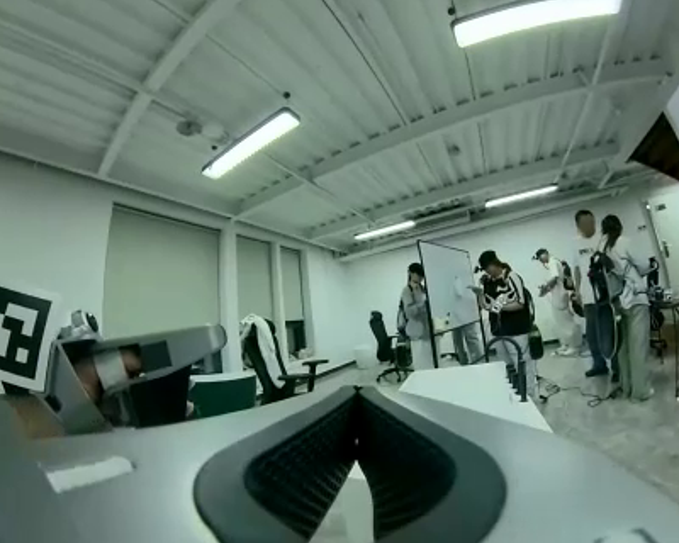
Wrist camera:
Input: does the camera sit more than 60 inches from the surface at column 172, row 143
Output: Yep
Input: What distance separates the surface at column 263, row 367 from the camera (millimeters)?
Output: Approximately 1886 millimeters
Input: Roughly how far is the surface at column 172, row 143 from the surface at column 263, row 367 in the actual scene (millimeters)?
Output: Approximately 2283 millimeters
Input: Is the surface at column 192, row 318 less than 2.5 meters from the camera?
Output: Nope
